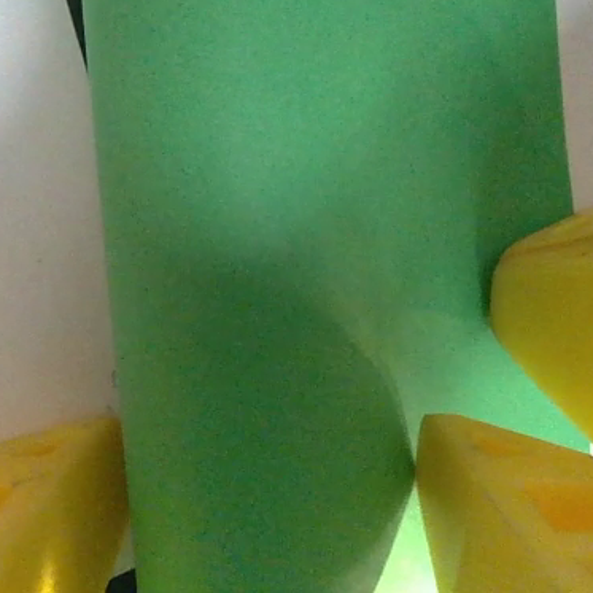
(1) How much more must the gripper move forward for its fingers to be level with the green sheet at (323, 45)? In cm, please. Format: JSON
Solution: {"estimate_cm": 2.8}
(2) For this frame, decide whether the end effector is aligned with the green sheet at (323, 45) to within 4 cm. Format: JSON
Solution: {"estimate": false}
